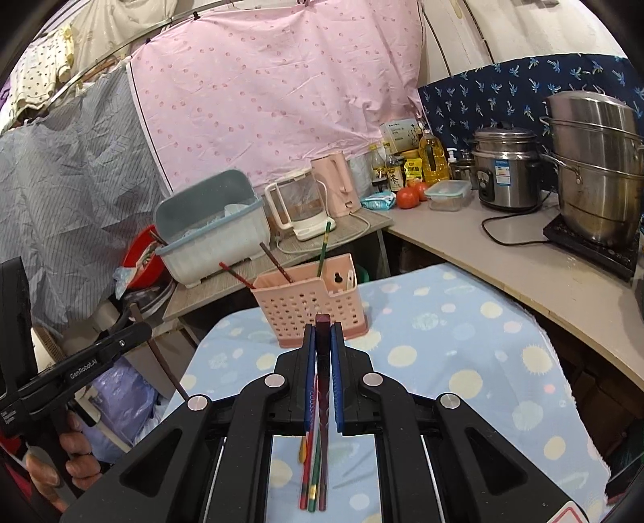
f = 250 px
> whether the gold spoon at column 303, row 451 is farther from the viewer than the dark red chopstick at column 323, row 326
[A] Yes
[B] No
[A] Yes
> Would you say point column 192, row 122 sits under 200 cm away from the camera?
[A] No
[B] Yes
[B] Yes
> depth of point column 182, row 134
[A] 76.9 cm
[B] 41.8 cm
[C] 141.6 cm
[A] 76.9 cm
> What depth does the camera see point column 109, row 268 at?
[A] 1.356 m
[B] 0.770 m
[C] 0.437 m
[B] 0.770 m
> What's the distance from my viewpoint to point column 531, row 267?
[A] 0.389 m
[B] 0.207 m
[A] 0.389 m
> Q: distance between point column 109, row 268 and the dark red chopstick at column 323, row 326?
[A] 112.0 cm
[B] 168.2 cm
[A] 112.0 cm
